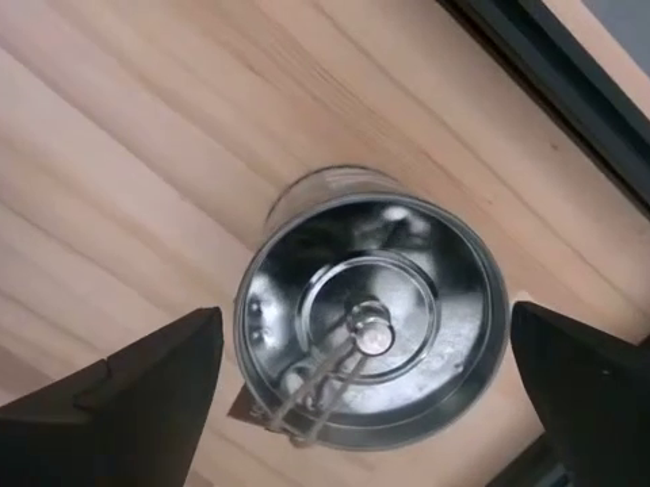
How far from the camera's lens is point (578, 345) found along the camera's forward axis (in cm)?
8.0

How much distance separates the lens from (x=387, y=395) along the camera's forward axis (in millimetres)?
131

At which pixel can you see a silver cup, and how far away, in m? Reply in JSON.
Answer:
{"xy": [366, 325], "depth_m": 0.117}

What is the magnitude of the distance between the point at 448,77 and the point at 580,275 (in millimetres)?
121

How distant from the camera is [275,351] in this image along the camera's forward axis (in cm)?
12.3

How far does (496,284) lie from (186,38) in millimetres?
156

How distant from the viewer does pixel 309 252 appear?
4.75 inches

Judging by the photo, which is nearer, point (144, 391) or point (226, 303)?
point (144, 391)

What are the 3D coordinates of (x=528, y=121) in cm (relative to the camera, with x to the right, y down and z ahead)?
(9.4, -5.7, 20.1)

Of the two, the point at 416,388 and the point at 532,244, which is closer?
the point at 416,388

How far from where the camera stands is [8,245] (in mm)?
201

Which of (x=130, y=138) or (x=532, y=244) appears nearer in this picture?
(x=130, y=138)

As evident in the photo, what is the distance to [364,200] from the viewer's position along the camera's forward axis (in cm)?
12.2

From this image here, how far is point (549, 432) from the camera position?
9.1cm

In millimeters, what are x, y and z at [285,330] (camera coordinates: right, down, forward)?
(-11, 25, 123)

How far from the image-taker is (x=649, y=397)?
65 millimetres

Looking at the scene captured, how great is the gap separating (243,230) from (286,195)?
0.099 ft

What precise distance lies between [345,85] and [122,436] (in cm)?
16.4
